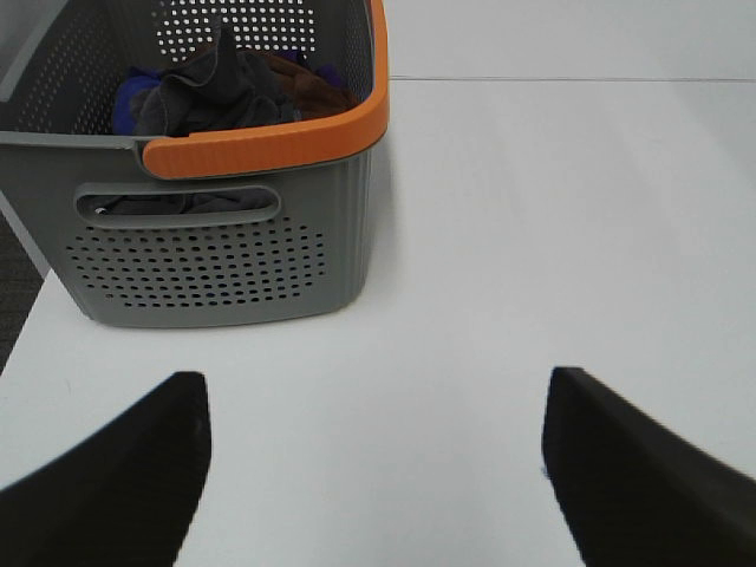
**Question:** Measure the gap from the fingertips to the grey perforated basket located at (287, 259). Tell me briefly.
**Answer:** Right now, the grey perforated basket located at (287, 259) is 11.8 inches from the gripper tips.

